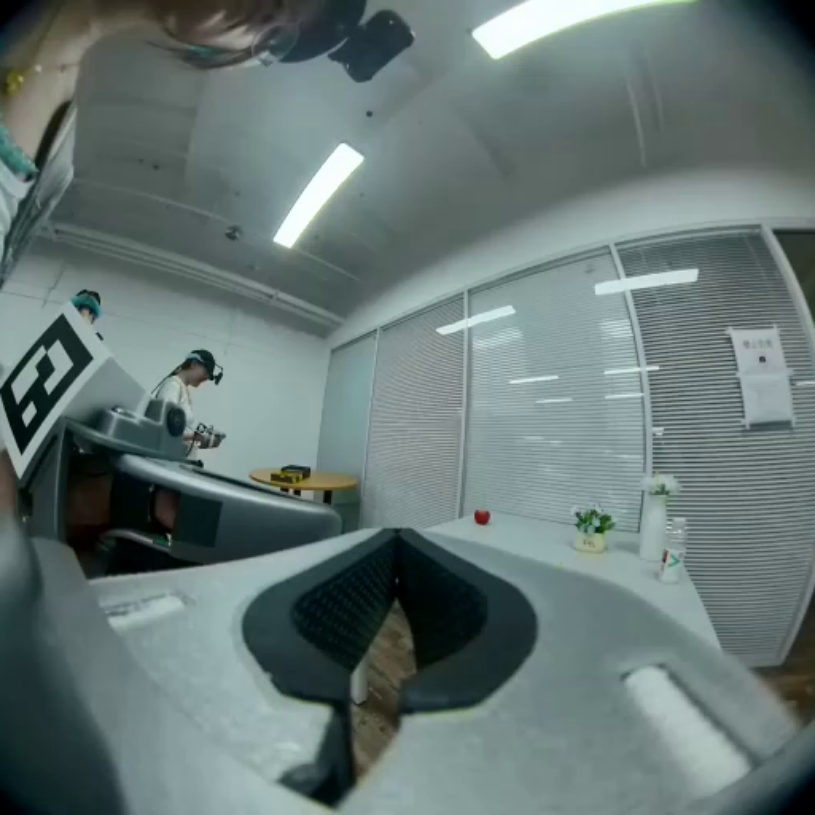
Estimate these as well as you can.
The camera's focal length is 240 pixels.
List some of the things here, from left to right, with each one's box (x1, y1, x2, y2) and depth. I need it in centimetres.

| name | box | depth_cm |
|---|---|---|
| round wooden table | [250, 468, 358, 505] | 204.6 |
| potted plant | [573, 505, 614, 554] | 70.2 |

